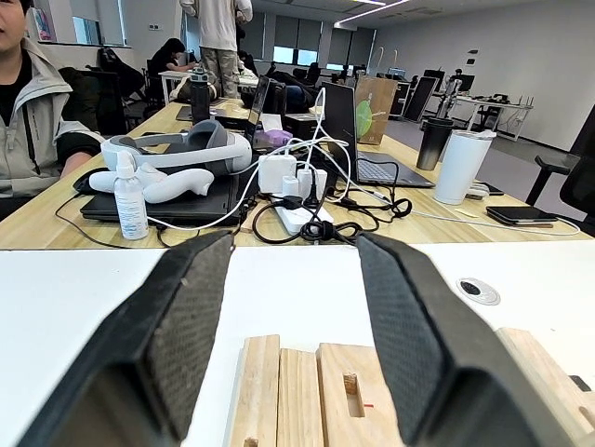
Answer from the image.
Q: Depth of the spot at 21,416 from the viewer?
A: 0.216 metres
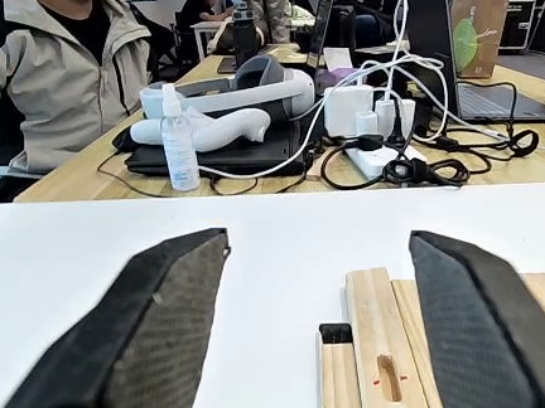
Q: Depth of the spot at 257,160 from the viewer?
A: 0.558 metres
